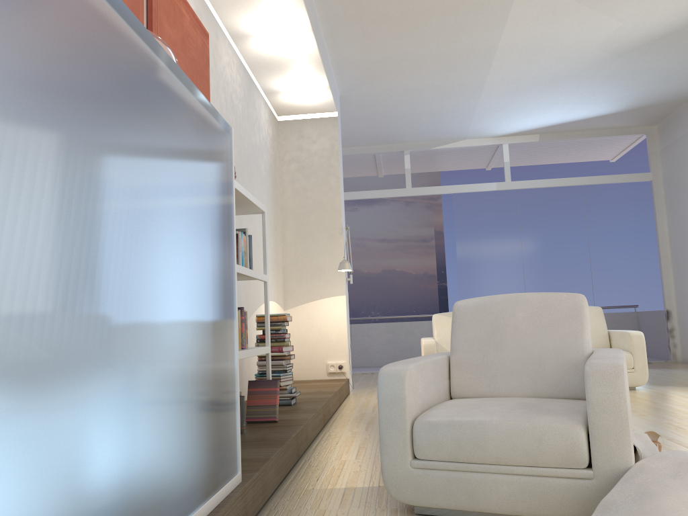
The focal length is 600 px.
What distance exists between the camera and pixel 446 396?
2796 millimetres

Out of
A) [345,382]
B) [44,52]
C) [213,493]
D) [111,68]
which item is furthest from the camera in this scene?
[345,382]

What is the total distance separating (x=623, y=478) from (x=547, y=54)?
5581 mm

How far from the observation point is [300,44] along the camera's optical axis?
527 centimetres

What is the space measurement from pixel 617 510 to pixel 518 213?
7.76m

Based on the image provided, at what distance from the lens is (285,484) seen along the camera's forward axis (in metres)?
2.85

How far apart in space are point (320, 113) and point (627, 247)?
5.21 metres

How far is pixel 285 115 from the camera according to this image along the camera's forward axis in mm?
7007

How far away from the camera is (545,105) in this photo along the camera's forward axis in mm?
8055

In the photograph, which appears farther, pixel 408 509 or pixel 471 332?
pixel 471 332

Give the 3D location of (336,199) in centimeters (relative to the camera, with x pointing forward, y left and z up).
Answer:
(686, 9, 68)

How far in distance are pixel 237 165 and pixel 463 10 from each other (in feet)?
8.32

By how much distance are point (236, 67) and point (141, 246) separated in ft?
13.5

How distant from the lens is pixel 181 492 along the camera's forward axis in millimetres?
1681

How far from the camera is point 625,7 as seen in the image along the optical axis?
556cm

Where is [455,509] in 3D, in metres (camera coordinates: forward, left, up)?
(2.22, -0.42, -0.94)

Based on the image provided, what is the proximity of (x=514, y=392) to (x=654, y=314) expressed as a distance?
7294mm

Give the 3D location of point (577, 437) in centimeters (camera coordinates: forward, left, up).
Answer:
(206, -81, -62)

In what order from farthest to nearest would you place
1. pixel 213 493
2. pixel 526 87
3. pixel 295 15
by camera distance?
pixel 526 87, pixel 295 15, pixel 213 493

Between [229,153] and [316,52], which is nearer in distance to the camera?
[229,153]

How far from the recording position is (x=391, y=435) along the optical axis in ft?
7.70

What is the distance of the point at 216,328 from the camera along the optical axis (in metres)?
2.07

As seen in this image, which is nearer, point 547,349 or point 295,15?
point 547,349
